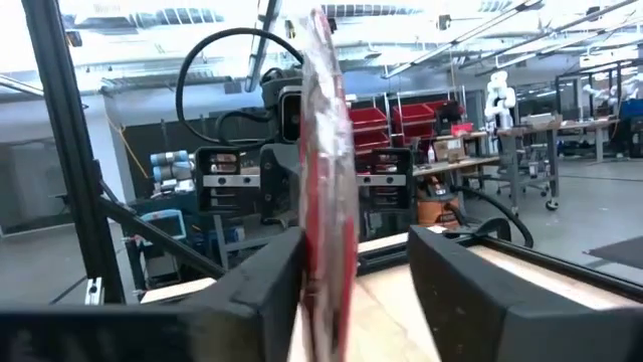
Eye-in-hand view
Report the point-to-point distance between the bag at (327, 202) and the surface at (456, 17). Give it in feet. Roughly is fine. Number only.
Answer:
17
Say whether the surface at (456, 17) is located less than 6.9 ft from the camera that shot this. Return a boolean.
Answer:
False
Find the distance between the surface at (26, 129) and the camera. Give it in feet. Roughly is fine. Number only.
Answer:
13
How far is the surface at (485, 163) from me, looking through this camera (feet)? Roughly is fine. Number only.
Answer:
11
